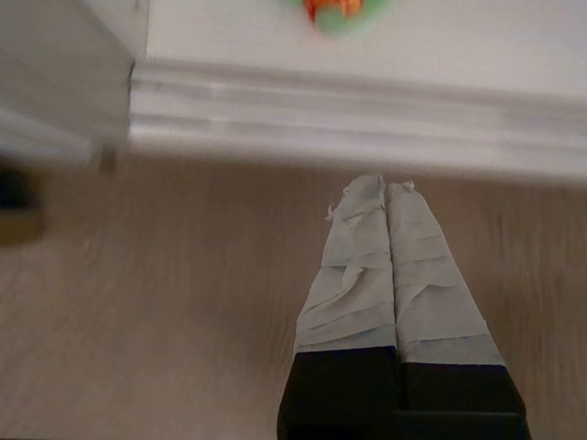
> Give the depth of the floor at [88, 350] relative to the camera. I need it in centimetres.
65.7
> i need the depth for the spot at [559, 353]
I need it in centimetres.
72.5
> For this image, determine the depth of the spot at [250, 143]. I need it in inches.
24.2
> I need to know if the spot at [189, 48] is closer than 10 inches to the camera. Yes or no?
no
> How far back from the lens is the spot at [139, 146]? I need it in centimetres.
64.7
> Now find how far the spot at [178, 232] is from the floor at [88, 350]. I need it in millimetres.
191
